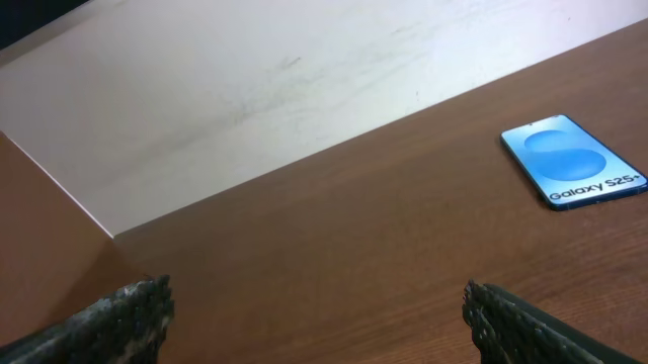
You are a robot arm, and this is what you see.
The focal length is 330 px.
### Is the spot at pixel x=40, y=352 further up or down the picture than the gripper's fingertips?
down

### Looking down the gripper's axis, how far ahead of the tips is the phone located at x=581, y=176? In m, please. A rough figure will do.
0.21 meters

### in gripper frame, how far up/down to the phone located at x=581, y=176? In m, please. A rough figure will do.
down: 0.06 meters

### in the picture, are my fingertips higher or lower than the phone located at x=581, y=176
lower

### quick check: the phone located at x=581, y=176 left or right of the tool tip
right

